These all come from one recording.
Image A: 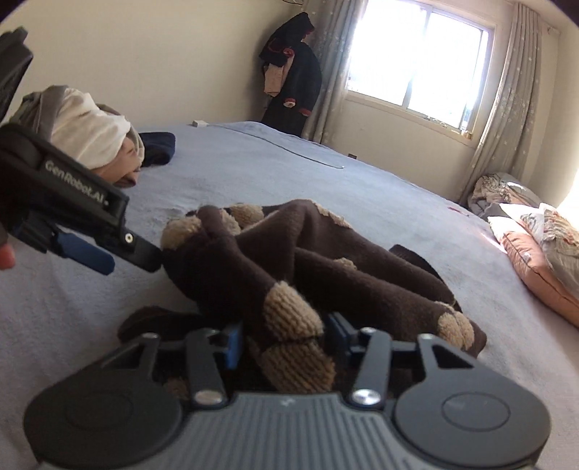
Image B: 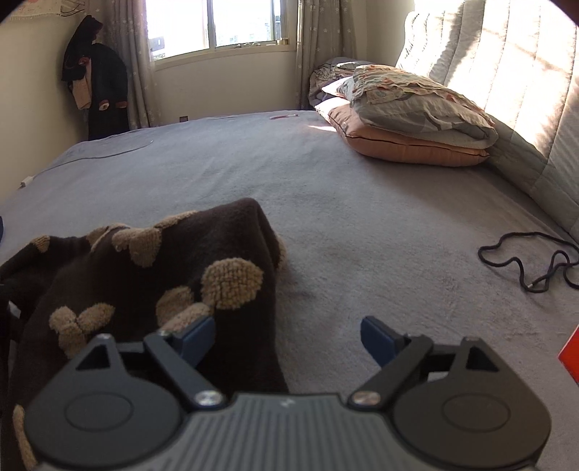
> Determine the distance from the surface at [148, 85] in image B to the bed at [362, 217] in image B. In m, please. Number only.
2.422
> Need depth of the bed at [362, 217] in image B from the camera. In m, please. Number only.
0.407
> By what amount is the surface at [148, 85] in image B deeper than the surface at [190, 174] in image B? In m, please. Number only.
1.207
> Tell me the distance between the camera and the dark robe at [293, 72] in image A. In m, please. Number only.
1.978
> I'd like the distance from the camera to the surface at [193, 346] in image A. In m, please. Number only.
0.079
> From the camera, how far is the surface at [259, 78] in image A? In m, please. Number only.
2.251
